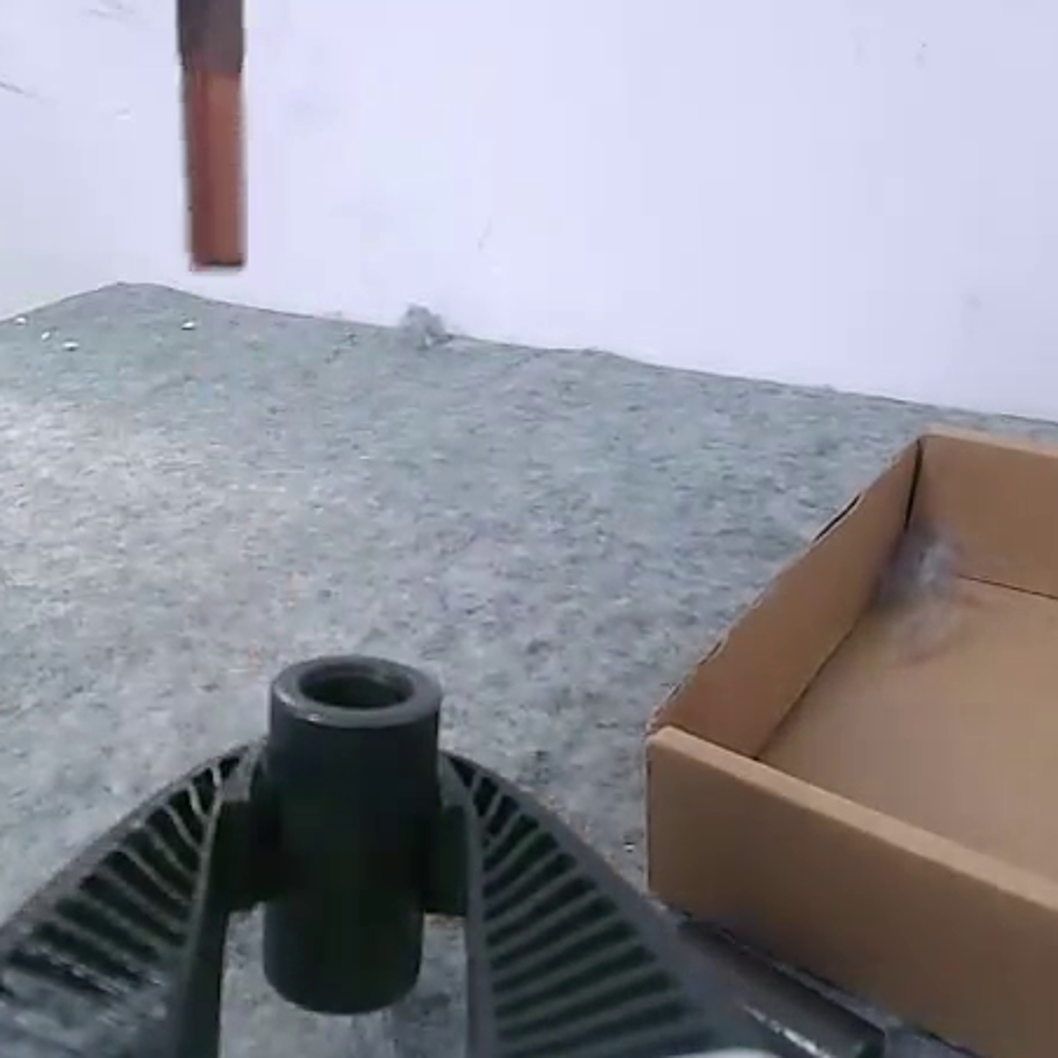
will need to grip the black sleeve, how wide is it
20mm
Give an estimate of the overall length of the black sleeve.
[1] 20mm
[2] 39mm
[3] 77mm
[4] 150mm
2
How far away from the viewer does the black sleeve sit?
[1] 71mm
[2] 111mm
[3] 45mm
[4] 175mm
2
